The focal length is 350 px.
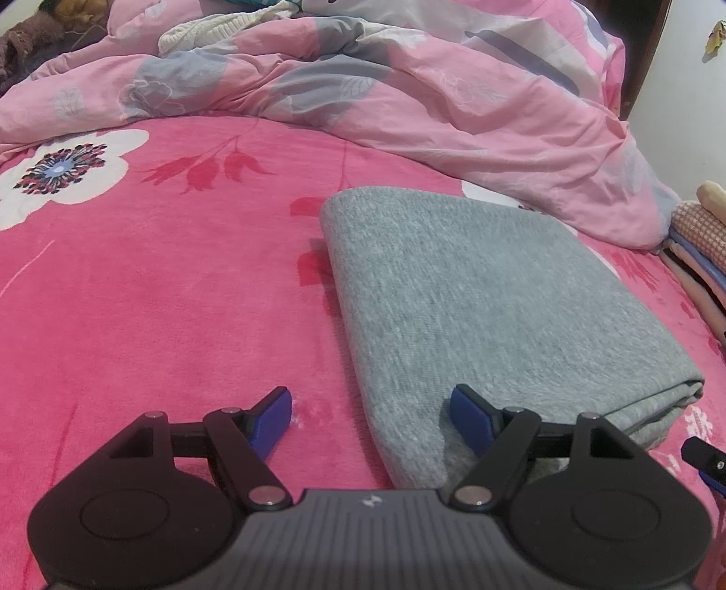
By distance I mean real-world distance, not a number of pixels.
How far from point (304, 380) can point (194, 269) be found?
113 mm

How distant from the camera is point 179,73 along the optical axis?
38.9 cm

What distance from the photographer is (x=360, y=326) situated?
0.592ft

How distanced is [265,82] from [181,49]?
0.209m

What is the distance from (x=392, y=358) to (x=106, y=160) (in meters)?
0.397

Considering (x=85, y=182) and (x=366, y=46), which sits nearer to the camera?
(x=85, y=182)

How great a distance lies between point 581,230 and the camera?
45.6 cm

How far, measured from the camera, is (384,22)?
0.451m

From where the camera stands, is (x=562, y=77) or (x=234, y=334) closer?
(x=234, y=334)

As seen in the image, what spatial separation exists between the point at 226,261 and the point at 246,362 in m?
0.088

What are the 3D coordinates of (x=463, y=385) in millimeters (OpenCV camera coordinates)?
(41, 37, 137)

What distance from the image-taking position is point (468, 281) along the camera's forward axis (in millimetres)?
202

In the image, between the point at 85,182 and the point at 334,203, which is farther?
the point at 85,182

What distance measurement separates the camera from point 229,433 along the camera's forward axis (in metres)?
0.082

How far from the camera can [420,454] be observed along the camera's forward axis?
12.9 cm

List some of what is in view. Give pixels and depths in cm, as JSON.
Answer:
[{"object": "grey garment", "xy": [485, 310], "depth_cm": 19.2}, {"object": "pink flowered blanket", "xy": [157, 296], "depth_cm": 19.4}, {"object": "crumpled pink duvet", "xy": [415, 99], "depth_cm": 45.7}]

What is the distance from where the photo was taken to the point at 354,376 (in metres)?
0.185

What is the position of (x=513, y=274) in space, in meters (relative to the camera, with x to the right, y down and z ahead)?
(0.098, -0.014, 0.214)
